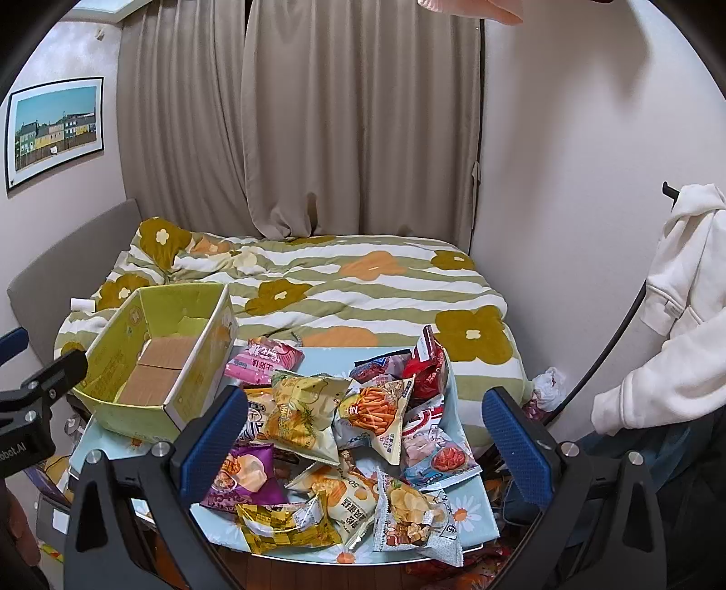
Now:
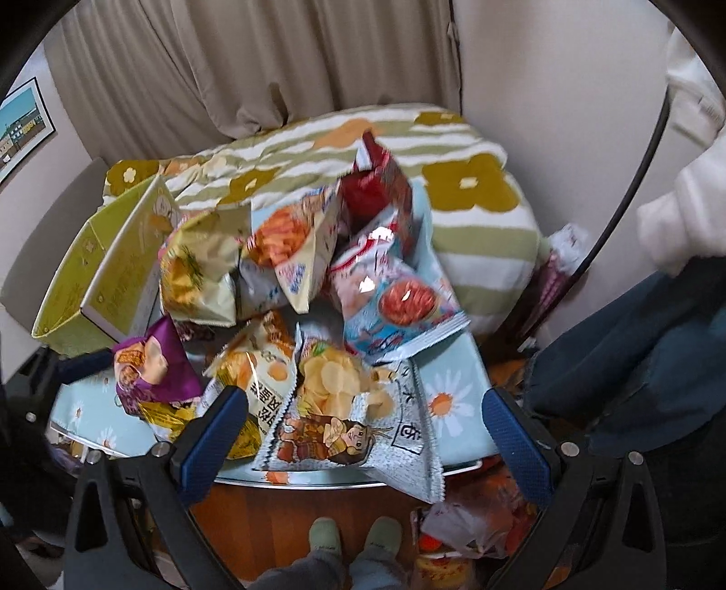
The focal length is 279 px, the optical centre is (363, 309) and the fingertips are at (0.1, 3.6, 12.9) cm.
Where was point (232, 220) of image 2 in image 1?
[335, 387]
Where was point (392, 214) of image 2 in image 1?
[441, 398]
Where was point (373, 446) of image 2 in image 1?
[429, 537]
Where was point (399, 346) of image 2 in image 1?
[437, 481]
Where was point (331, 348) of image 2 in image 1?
[403, 484]
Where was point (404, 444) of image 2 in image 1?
[447, 535]
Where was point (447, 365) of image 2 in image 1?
[464, 493]
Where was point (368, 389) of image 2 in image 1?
[431, 508]
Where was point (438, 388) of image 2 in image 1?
[457, 505]
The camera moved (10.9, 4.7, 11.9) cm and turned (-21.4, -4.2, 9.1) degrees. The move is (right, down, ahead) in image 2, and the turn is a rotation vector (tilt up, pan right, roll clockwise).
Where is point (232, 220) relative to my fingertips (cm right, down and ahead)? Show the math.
Match in image 1: (335, 387)
Lens distortion: too large to triangulate
Depth by eye: about 21.2 cm
Right of the camera: about -11.3 cm
Down from the camera: about -7.7 cm
From the fingertips = (right, down, depth) - fingertips = (-11.3, -7.7, 21.2) - (0.1, 3.6, 12.9) = (-11.4, -11.3, 8.3) cm
Would closing now pinch that exact spot? no
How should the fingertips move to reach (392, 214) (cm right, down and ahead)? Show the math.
Match in image 1: (441, 398)
Lens distortion: too large to triangulate
Depth by eye: about 23.0 cm
Right of the camera: about 2.5 cm
Down from the camera: about -8.2 cm
From the fingertips = (right, down, depth) - fingertips = (2.5, -8.2, 23.0) - (0.1, 3.6, 12.9) = (2.4, -11.8, 10.1) cm
Would closing now pinch that exact spot? no
